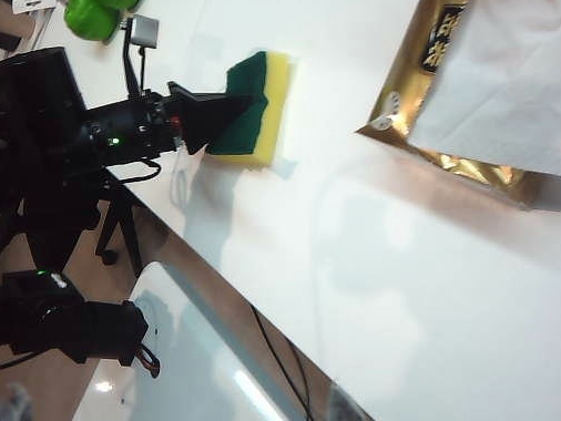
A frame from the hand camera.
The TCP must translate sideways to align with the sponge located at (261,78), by 3 cm to the right.
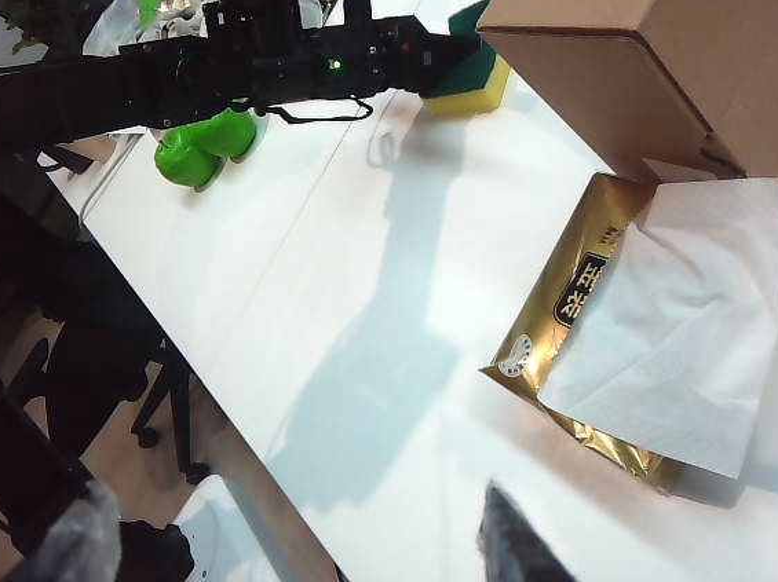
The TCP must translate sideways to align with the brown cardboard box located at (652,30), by 11 cm to the right.
